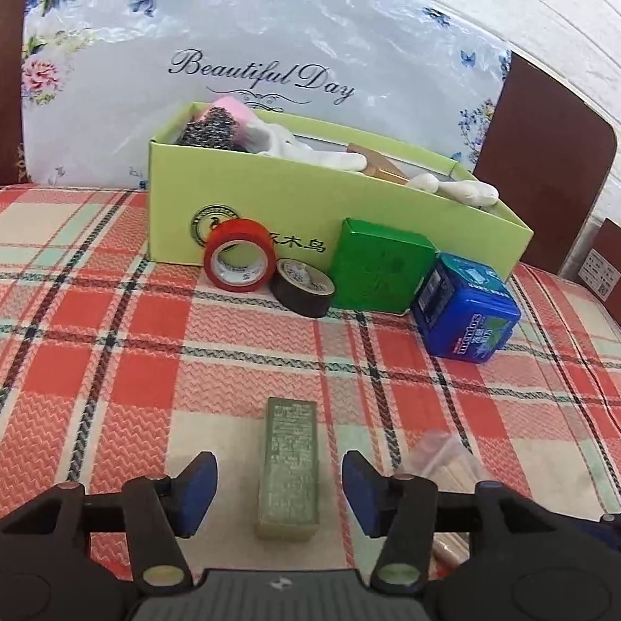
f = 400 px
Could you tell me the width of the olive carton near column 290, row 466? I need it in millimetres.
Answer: Just about 22 millimeters.
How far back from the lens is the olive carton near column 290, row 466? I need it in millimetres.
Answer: 150 millimeters.
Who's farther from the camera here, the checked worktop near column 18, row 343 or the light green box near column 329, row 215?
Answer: Probably the light green box.
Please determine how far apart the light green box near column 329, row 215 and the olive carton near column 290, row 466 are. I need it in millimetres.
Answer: Looks like 162 millimeters.
